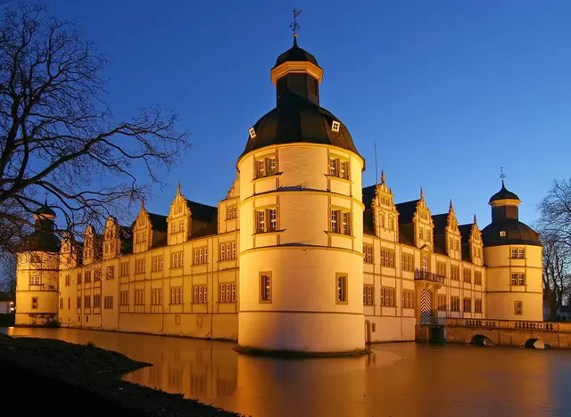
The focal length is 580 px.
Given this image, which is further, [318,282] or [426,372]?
[318,282]

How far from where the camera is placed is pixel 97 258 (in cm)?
1619

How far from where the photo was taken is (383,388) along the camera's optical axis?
16734 millimetres

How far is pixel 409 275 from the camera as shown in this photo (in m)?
45.4

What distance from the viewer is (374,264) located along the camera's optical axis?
135 ft

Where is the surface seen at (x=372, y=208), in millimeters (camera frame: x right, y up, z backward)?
(6330, 32, -42469)

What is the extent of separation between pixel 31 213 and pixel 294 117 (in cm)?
1623

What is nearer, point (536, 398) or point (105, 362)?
point (536, 398)

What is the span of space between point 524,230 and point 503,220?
2217 mm

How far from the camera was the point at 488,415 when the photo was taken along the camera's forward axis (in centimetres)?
1265

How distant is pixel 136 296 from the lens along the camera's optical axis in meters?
52.6

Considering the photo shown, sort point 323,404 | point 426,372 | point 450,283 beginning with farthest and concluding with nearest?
point 450,283 → point 426,372 → point 323,404

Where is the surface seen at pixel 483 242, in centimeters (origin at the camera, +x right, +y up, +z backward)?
(1999, -347, -5903)

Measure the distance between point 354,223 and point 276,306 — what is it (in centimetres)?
594

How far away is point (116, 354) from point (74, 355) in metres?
3.10

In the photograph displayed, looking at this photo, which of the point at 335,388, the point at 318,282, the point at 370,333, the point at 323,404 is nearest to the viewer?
the point at 323,404

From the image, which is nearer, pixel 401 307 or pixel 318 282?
pixel 318 282

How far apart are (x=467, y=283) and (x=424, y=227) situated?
32.6 feet

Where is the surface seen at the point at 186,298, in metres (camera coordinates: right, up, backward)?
(-7.66, -6.97, -45.38)

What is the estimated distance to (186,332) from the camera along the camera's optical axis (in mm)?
44594

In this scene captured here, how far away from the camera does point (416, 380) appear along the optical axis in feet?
62.1

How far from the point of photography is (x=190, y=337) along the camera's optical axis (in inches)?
1729

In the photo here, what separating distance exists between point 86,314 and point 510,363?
152 feet
